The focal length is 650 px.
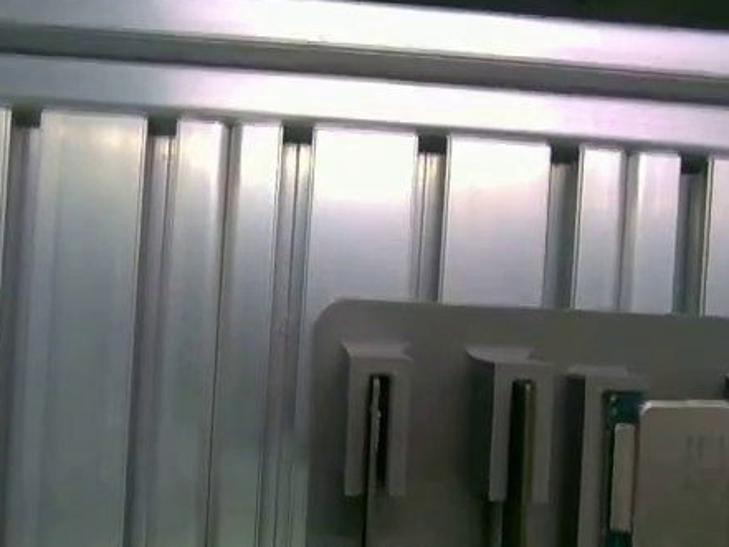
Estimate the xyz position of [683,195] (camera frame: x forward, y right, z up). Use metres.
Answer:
(0.205, 0.097, 0.023)

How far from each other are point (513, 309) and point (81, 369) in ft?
0.414

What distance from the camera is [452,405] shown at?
183 mm

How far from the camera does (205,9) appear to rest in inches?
7.64

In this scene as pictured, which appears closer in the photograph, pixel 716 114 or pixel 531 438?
pixel 531 438

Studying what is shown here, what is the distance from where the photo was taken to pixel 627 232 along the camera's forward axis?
20.1cm

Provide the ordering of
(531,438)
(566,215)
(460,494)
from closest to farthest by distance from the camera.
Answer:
(531,438), (460,494), (566,215)

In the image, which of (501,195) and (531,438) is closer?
(531,438)

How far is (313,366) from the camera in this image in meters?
0.184

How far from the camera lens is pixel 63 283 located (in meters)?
0.185

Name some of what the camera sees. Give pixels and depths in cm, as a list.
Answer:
- square silver processor [698, 481]: 17.3 cm
- ram [376, 422]: 15.8 cm
- grey holder [443, 422]: 18.2 cm

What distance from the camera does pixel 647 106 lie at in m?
0.204

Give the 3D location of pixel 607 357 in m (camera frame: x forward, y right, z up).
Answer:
(0.189, 0.070, -0.024)

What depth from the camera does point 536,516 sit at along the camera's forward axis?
0.181 meters

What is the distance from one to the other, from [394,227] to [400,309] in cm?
2.5

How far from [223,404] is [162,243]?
0.165 ft

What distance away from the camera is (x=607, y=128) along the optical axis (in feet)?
0.662

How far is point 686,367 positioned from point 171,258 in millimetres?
153
